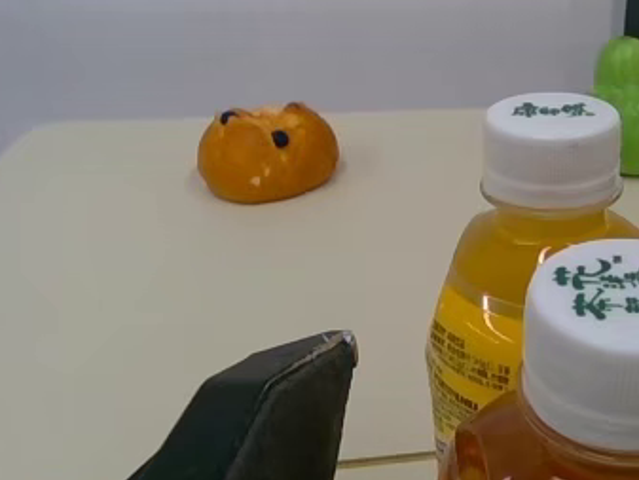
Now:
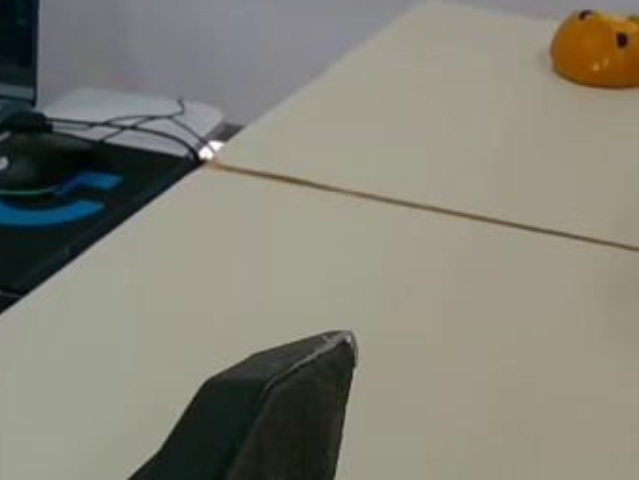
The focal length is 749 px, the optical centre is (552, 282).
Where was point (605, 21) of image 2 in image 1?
[254, 121]
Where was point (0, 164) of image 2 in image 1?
out of view
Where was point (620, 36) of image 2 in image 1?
[278, 136]
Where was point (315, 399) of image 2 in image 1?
on the gripper
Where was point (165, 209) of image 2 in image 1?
out of view
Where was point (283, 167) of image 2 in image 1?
out of view
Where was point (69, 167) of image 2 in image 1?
out of view
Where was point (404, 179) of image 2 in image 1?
out of view
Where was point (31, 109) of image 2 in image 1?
out of view
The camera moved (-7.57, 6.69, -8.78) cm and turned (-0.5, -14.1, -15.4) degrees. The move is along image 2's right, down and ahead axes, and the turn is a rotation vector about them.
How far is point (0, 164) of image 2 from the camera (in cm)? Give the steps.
Same point in image 1: out of view, so can't triangulate
Depth ≈ 63.2 cm
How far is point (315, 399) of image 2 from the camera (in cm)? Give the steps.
Same point in image 1: it moves with the camera, so can't triangulate
Depth ≈ 8.7 cm
